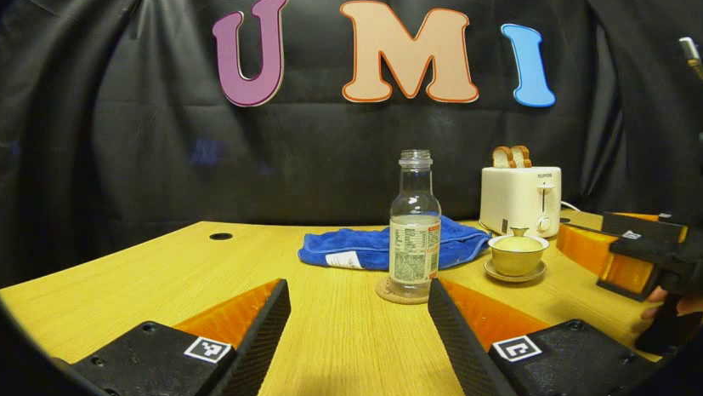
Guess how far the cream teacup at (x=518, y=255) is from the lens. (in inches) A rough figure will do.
It's roughly 12 in from the lens.
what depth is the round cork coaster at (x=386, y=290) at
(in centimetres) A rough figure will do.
Looks like 33 cm.
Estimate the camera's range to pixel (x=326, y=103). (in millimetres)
603 mm from the camera.
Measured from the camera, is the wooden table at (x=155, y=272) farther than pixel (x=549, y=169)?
Nope
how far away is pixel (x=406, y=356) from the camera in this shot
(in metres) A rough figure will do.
About 0.20 m from the camera.
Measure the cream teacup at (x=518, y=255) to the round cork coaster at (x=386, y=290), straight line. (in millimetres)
Straight line: 178 mm.
